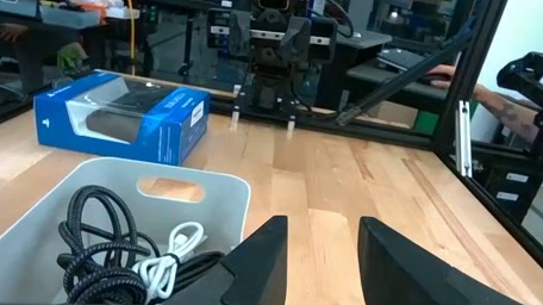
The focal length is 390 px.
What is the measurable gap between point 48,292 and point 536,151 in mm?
901

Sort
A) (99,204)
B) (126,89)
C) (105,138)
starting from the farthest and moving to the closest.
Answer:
(126,89), (105,138), (99,204)

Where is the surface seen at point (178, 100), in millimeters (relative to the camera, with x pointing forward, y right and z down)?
(584, -138, -77)

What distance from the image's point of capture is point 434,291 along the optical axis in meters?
0.062

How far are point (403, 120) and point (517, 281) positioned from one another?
2.163 feet

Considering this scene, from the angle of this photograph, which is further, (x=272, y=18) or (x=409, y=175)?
(x=409, y=175)

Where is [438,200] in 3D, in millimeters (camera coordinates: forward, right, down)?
(566, 252, 72)

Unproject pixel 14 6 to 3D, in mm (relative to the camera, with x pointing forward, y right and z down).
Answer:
(1932, -1242, -706)

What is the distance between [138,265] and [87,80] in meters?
0.432

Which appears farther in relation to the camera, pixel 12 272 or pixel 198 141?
pixel 198 141

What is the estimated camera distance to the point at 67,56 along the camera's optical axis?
2286 millimetres

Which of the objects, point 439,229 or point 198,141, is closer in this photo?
point 439,229

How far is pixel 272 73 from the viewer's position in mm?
743

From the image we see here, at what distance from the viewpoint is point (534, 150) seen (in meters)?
0.799

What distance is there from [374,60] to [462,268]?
102.0 cm

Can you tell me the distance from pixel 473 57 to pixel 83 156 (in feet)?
2.273

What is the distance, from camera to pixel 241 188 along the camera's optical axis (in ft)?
1.104

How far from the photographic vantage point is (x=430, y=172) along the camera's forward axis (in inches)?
26.55

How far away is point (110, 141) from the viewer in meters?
0.512

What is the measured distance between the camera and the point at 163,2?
112.90 inches

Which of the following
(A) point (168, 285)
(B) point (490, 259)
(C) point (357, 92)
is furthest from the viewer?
(C) point (357, 92)

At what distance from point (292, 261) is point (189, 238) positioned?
0.111m

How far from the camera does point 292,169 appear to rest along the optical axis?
58.2cm
